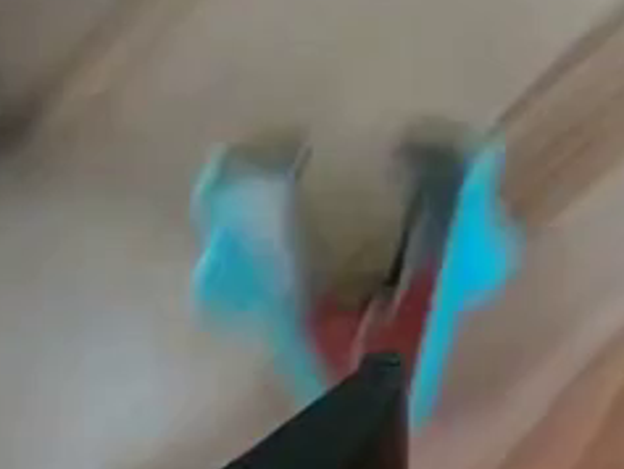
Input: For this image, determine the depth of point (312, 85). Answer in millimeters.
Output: Its depth is about 142 mm.
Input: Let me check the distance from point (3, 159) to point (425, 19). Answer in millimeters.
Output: They're about 71 mm apart.
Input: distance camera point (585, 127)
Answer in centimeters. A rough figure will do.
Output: Close to 14 cm.
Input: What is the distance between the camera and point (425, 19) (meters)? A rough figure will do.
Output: About 0.14 m from the camera.
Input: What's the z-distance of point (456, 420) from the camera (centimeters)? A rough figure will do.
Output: Estimated at 16 cm.
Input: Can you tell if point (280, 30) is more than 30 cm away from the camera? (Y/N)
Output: N
